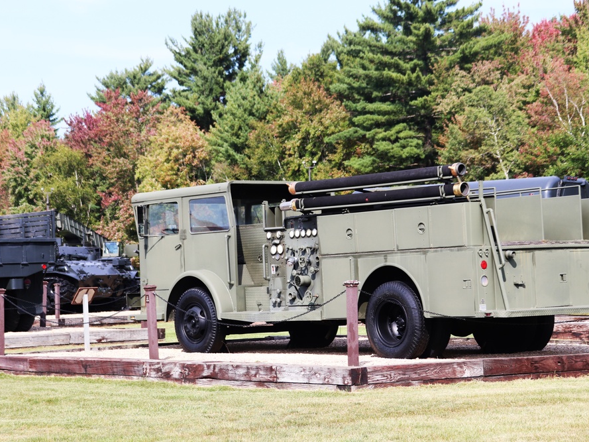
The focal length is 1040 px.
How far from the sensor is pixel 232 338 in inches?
716

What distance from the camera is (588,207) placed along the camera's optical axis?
12.2m

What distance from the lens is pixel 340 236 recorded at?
12.4 meters

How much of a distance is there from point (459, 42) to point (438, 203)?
148 ft

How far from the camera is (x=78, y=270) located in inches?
1176

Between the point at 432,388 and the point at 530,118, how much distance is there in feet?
133

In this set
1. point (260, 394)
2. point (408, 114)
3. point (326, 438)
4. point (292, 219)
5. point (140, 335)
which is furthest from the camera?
point (408, 114)

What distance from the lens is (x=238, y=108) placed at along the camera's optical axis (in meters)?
66.2

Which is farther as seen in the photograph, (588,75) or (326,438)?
(588,75)

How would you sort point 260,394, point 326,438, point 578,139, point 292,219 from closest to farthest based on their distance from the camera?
point 326,438 → point 260,394 → point 292,219 → point 578,139

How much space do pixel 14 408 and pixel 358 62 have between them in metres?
46.7

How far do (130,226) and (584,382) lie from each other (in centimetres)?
6143

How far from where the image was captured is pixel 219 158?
213 feet

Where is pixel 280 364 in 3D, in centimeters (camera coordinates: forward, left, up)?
(1059, 14, -147)

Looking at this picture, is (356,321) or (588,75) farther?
(588,75)

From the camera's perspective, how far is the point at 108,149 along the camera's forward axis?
244 ft

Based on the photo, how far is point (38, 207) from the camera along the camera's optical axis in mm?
76598

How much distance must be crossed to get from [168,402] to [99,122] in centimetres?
6788

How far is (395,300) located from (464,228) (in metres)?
1.24

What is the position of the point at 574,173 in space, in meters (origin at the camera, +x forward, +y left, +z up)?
(39.61, -10.67, 1.82)

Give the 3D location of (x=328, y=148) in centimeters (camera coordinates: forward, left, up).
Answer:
(6067, -202, 422)

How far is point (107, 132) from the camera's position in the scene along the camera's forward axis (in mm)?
71252

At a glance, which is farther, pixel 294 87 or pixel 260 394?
pixel 294 87
